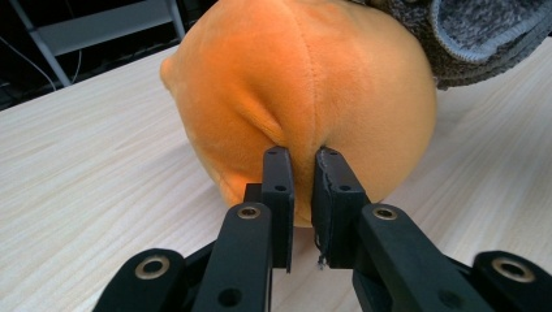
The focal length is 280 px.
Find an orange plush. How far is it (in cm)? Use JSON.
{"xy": [297, 74], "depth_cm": 10.7}
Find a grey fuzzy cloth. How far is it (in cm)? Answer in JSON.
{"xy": [478, 35], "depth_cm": 13.6}
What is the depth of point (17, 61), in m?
1.480
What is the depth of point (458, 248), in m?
0.144
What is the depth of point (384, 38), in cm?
12.4
